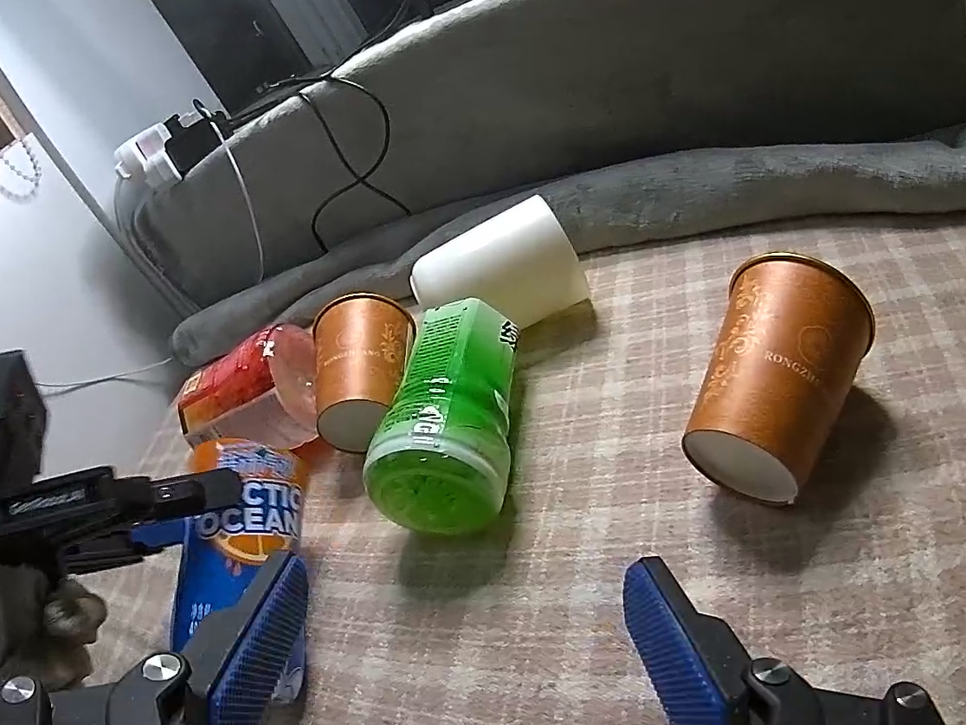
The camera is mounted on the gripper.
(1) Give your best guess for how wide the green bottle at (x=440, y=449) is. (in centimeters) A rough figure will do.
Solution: Roughly 6 cm.
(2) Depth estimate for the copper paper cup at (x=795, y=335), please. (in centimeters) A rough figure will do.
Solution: Roughly 17 cm.
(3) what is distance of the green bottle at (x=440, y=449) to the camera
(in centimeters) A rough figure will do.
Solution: Roughly 22 cm.
